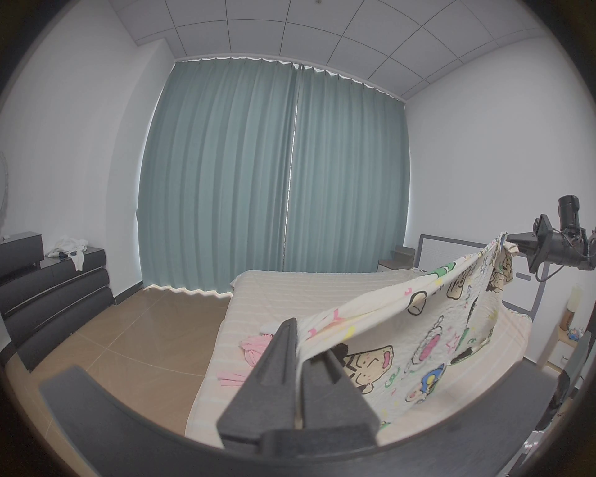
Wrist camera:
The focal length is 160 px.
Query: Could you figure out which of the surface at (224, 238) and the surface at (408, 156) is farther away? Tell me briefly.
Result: Probably the surface at (408, 156).
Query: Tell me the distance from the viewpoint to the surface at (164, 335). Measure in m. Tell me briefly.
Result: Its depth is about 0.87 metres.
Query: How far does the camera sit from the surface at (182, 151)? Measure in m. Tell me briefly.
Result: It's about 1.35 metres away.
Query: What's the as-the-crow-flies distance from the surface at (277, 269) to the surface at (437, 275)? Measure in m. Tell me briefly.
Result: Straight line: 1.67 metres.
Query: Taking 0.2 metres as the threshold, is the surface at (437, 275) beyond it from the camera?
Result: No.
